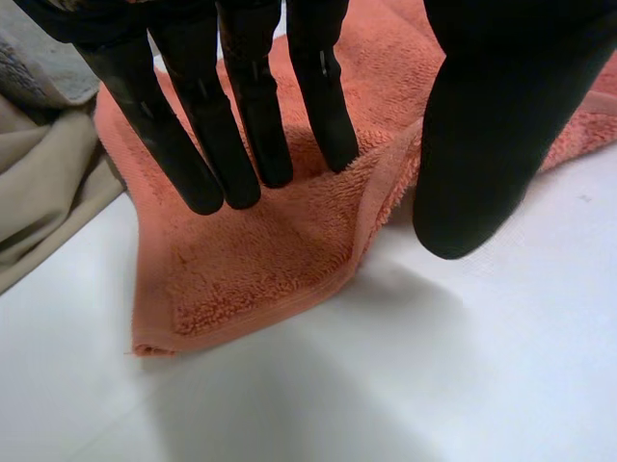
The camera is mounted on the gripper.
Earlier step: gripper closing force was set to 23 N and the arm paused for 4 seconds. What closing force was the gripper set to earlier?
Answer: The gripper's closing force was set to 23 N.
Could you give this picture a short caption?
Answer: Robot gripper over an orange towel
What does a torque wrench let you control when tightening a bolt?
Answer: How much turning force is applied
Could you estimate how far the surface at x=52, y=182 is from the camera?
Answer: 22.0 cm
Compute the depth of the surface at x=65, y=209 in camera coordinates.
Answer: 21.9 cm
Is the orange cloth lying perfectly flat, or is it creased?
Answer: Creased, with a raised fold
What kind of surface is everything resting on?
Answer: Things are resting on a smooth white surface.
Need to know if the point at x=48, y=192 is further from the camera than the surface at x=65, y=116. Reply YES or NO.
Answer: NO
